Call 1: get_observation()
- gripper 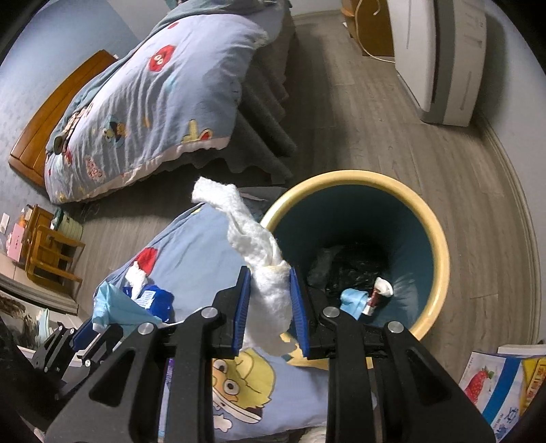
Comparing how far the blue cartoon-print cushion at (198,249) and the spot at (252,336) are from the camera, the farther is the blue cartoon-print cushion at (198,249).
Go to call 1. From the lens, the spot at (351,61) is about 0.835 metres away.
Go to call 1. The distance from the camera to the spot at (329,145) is 0.640 metres.
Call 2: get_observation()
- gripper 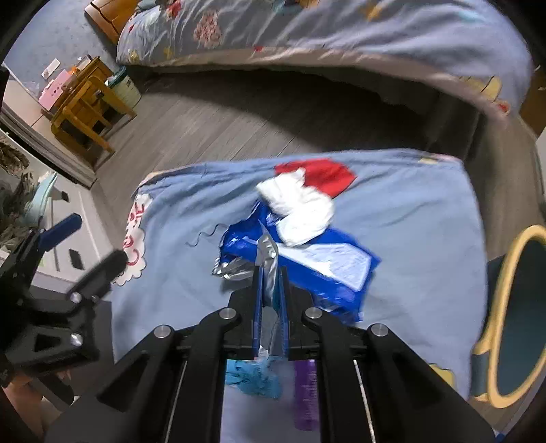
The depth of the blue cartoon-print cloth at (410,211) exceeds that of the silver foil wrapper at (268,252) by 0.070 metres.
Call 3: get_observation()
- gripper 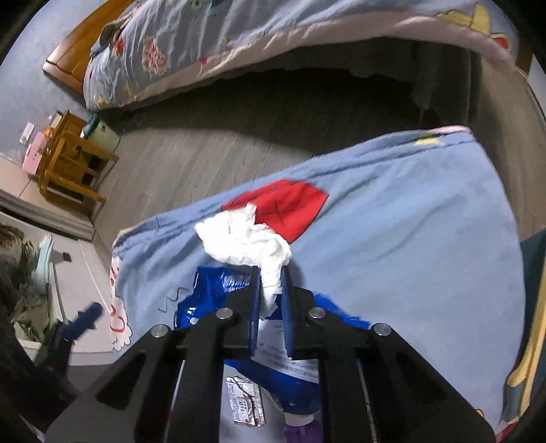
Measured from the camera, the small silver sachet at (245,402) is 0.136 metres away.
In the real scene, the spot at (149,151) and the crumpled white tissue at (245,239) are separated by 0.874 metres, point to point.
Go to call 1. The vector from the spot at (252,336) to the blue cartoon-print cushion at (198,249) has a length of 0.265 metres.
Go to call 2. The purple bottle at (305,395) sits 0.139 metres from the camera.
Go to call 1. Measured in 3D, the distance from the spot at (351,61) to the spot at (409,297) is 1.176 metres.
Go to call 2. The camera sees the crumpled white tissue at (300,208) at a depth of 0.203 metres.
